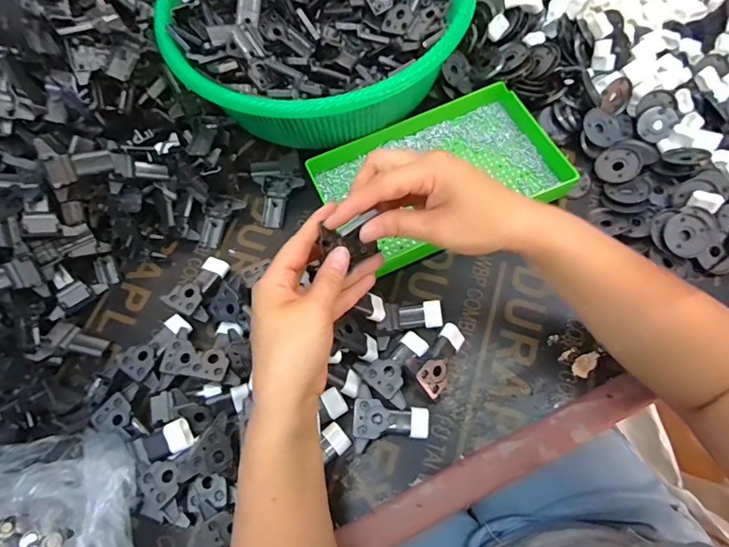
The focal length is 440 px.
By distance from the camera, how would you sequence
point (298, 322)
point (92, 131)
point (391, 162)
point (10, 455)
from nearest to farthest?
point (298, 322) < point (391, 162) < point (10, 455) < point (92, 131)

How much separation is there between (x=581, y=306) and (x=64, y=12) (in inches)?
21.55

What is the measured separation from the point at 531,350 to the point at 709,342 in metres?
0.14

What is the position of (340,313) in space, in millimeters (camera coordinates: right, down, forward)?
(-19, 31, 339)

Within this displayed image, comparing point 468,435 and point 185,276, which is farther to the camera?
point 185,276

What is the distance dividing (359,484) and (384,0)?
485 millimetres

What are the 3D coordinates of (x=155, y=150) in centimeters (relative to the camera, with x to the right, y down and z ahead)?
(-22.2, -13.0, 46.7)

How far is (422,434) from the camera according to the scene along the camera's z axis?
1.271 ft

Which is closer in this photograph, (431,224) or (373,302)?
(431,224)

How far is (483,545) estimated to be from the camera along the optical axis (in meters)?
0.49

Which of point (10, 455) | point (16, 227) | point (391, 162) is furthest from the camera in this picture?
point (16, 227)

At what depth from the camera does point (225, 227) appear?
0.49 meters

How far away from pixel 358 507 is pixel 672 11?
68.2 centimetres

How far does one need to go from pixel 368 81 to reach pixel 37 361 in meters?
0.42

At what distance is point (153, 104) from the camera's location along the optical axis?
19.57 inches

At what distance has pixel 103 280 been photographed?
478 mm

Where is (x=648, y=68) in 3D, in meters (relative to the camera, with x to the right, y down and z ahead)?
(0.321, -0.232, 0.499)

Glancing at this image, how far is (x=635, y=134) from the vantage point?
50.0cm

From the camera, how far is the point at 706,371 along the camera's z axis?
1.014 ft

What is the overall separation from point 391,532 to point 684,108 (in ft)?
1.75

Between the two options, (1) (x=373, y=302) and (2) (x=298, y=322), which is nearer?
(2) (x=298, y=322)

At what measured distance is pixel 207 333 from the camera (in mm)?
446

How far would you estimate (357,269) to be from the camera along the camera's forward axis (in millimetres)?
342
